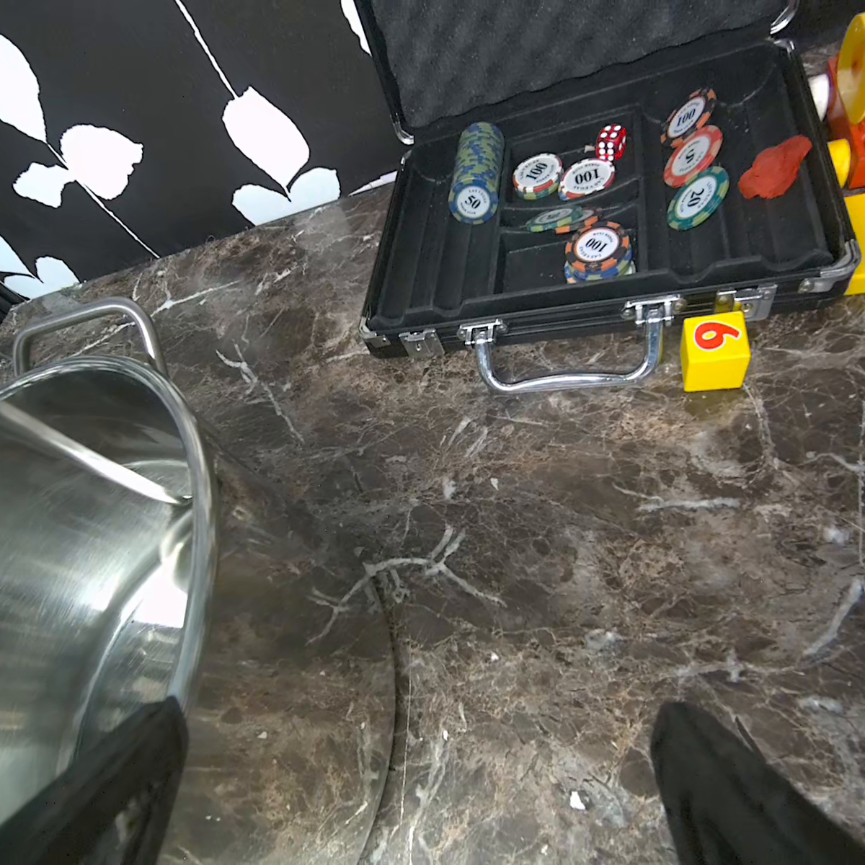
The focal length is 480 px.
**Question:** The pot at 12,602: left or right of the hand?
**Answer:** The answer is left.

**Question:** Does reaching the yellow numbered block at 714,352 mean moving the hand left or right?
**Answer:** Right for the yellow numbered block at 714,352.

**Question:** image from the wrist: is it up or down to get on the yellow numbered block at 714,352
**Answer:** Looks like up.

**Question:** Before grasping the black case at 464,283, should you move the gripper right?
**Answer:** Yes

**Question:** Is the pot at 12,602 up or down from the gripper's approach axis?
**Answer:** In the end effector's frame, pointing straight at the pot at 12,602 requires the gripper to move down.

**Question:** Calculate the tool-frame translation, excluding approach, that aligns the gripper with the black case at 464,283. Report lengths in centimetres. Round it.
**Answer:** The gripper should go 3cm to the right and 3cm up.

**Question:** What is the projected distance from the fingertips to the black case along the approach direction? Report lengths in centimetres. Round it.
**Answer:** About 30cm along the axis.

